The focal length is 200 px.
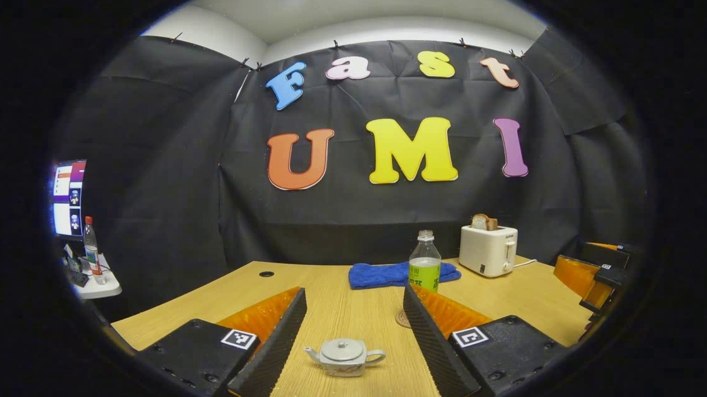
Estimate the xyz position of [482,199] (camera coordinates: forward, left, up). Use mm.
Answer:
(674, -510, 1)

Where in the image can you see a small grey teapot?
(344,356)

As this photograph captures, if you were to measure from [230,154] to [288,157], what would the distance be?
0.339 meters

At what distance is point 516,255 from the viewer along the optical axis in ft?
1.939

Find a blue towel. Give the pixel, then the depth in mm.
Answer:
[384, 274], 559 mm

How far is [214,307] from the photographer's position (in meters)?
0.321

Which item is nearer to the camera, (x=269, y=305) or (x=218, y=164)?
(x=269, y=305)

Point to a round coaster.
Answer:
(401, 319)

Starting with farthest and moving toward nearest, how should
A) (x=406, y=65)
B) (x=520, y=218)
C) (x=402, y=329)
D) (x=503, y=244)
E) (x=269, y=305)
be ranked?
1. (x=406, y=65)
2. (x=520, y=218)
3. (x=503, y=244)
4. (x=402, y=329)
5. (x=269, y=305)

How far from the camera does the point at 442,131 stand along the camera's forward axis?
73.3 centimetres

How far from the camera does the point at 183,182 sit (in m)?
0.640

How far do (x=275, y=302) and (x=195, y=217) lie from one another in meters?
0.867

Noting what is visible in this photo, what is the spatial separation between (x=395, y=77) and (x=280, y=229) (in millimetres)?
985

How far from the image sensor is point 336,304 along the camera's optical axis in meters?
0.418

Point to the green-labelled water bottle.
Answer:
[424,270]

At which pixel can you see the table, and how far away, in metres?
[340, 303], 0.426 metres

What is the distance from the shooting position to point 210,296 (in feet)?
1.235

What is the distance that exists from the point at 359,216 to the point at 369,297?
1.180 feet

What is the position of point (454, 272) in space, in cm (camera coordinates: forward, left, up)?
(51.6, -30.9, -25.2)

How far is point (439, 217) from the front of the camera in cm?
69.8

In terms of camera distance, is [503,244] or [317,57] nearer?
[503,244]

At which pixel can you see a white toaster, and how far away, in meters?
[488,250], 0.460 meters

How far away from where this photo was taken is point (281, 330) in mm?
78
